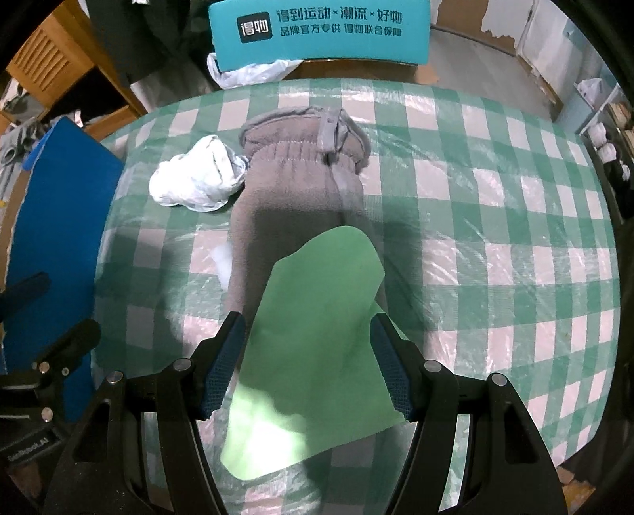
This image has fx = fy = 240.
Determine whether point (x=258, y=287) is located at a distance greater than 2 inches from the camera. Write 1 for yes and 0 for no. 1
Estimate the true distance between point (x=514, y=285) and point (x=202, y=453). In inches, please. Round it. ~9 inches
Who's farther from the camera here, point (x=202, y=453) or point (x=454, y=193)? point (x=454, y=193)
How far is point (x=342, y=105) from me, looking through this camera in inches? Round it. ~7 inches
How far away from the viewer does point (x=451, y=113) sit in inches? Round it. ~7 inches
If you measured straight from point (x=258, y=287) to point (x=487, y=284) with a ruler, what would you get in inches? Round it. ~7 inches
